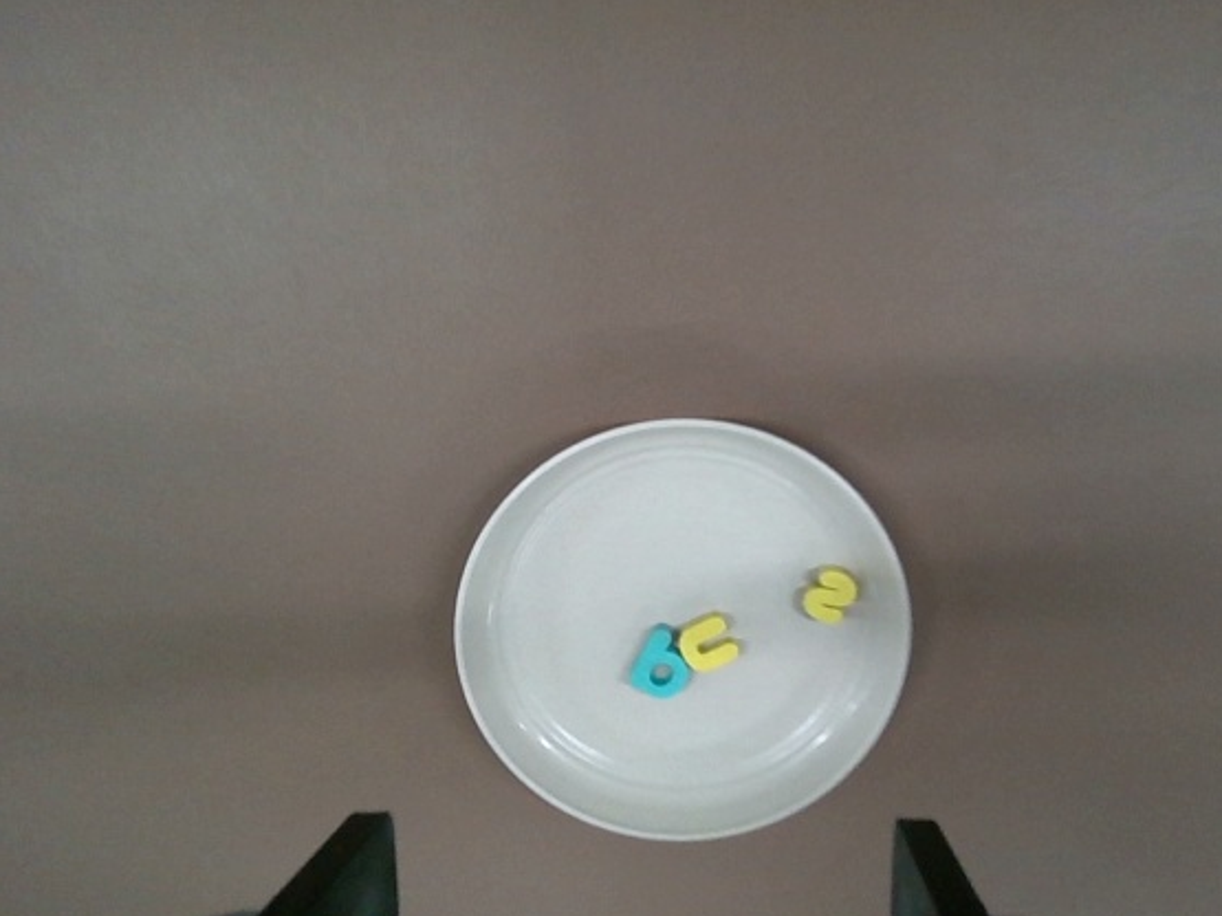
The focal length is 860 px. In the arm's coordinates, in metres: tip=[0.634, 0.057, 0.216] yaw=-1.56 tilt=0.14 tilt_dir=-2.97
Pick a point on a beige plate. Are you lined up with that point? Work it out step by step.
Beige plate: at (573, 569)
Where the gripper would land: (667, 536)
Offset right in the image ≈ -0.042 m
Offset up in the image ≈ -0.015 m
Image right, in the arm's axes = (cos(yaw), sin(yaw)) = (cos(-1.56), sin(-1.56)) = (0.011, -1.000)
Image up, in the arm's axes = (-sin(yaw), cos(yaw)) = (1.000, 0.011)
Move = offset right × image right + offset up × image up = -0.042 × (0.011, -1.000) + (-0.015) × (1.000, 0.011) = (-0.015, 0.042) m
Target = tip + move = (0.634, 0.057) + (-0.015, 0.042) = (0.619, 0.099) m
Distance to move = √((-0.015)² + 0.042²) = 0.045 m
Lined up (within 0.02 m)? 0.045 ≥ 0.02, so no
